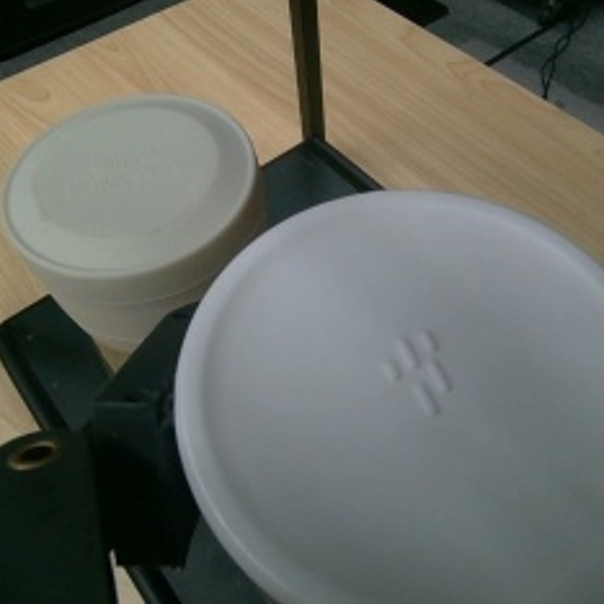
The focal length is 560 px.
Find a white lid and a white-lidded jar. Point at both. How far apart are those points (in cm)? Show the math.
White lid: at (427, 414), depth: about 6.7 cm
White-lidded jar: at (135, 197), depth: about 12.0 cm
Offset in the image plane: about 6.5 cm
Depth offset = 12.0 - 6.7 = 5.3 cm
Total distance = sqrt(offset in the image plane^2 + depth offset^2) = sqrt(6.5^2 + 5.3^2) = 8.4 cm
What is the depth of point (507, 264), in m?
0.08
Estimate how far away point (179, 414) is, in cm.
7.0
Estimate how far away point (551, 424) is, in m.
0.07
